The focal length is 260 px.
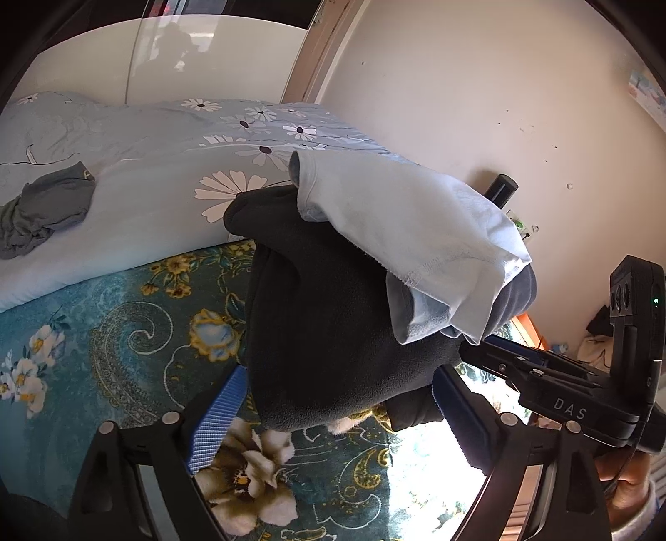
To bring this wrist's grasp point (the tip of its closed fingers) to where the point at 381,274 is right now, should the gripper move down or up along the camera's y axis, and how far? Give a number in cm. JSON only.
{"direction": "up", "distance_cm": 4.6}

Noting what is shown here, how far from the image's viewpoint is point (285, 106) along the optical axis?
1.10 meters

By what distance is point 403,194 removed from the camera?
0.601ft

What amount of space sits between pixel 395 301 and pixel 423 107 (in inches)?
85.51

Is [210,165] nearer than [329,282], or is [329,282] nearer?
[329,282]

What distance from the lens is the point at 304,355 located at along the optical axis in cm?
14.1

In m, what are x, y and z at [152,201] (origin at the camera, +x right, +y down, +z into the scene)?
(-0.381, -0.187, 0.400)

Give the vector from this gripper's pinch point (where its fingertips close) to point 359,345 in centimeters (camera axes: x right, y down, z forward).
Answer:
(1.3, -0.5, 1.3)

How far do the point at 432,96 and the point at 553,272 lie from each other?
1585 mm

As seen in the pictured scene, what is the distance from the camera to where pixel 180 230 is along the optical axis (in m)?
0.39

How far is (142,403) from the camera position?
0.773ft

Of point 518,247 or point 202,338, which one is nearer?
point 518,247

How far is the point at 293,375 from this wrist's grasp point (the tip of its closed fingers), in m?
0.03

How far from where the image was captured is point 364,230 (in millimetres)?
150

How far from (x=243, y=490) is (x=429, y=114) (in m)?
2.28

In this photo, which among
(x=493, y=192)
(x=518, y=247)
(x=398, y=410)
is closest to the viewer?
(x=398, y=410)

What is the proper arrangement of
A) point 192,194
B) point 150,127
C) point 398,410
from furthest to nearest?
1. point 150,127
2. point 192,194
3. point 398,410

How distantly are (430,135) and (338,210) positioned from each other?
202.1cm

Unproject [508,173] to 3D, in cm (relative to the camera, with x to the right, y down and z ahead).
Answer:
(114.0, -79.1, 128.3)

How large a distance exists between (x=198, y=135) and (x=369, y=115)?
1.93 metres

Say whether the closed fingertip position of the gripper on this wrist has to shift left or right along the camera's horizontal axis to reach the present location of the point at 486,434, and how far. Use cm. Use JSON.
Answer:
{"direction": "right", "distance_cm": 5.2}

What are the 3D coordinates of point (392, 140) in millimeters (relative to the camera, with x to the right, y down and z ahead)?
(484, -1322, 1892)

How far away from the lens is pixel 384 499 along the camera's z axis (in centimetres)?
26.2

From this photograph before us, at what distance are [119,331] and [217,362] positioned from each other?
0.17m

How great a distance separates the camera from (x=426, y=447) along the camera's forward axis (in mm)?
333

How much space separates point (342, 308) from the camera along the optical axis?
0.15m

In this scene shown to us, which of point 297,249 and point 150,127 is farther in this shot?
point 150,127
